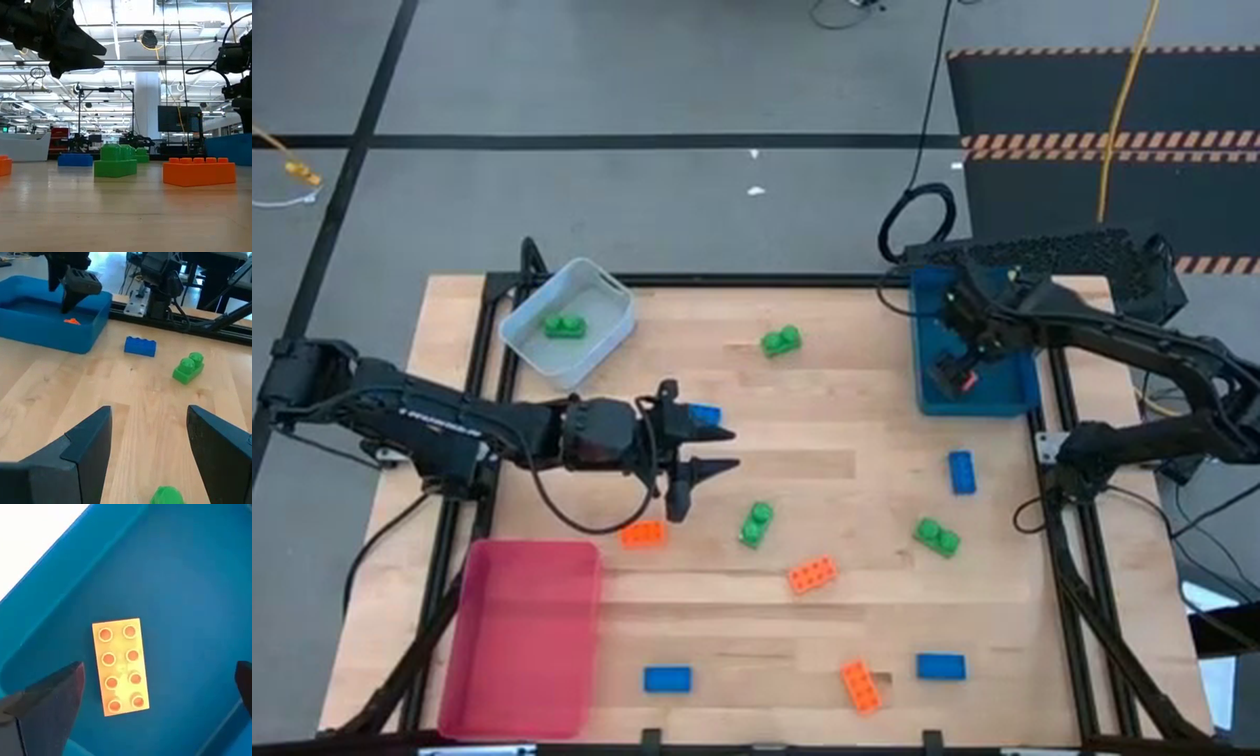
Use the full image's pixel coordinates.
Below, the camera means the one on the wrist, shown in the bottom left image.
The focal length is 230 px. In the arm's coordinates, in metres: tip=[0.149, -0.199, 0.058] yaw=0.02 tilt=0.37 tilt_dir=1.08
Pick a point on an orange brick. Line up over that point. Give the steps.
Orange brick: at (121, 666)
Where the gripper would land: (142, 656)
Offset right in the picture ≈ -0.014 m
Offset up in the picture ≈ -0.007 m
Picture right, in the arm's axes = (cos(yaw), sin(yaw)) = (cos(0.02), sin(0.02)) = (1.000, 0.020)
Picture up, in the arm's axes = (-sin(yaw), cos(yaw)) = (-0.020, 1.000)
Move = offset right * picture right + offset up * picture up = -0.014 * (1.000, 0.020) + (-0.007) * (-0.020, 1.000) = (-0.014, -0.007) m
Goal = tip + move = (0.149, -0.199) + (-0.014, -0.007) = (0.135, -0.206) m
Distance to move = sqrt((-0.014)^2 + (-0.007)^2) = 0.016 m
Already lined up (within 0.02 m)? 0.016 < 0.02, so yes
